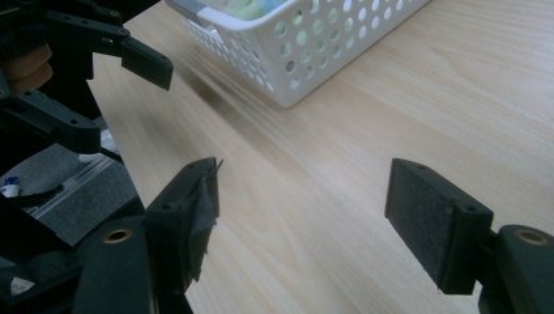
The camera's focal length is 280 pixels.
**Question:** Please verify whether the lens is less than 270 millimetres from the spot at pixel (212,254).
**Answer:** yes

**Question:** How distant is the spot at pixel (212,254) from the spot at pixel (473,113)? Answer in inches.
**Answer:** 7.7 inches

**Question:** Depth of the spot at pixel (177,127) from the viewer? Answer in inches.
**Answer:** 10.6 inches

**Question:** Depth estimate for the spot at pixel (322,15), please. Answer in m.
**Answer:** 0.195 metres

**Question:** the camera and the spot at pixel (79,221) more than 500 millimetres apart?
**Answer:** yes

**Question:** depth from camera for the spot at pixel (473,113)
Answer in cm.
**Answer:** 18.5 centimetres

